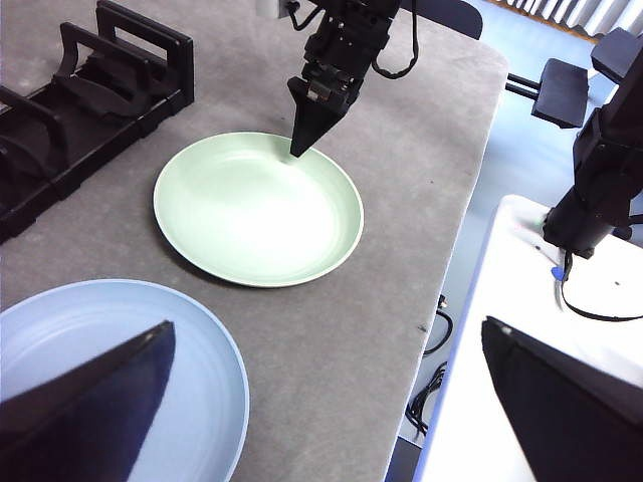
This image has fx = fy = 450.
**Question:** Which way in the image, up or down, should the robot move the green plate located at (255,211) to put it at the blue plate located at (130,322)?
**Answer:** down

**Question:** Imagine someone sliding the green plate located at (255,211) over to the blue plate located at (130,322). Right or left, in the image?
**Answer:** left

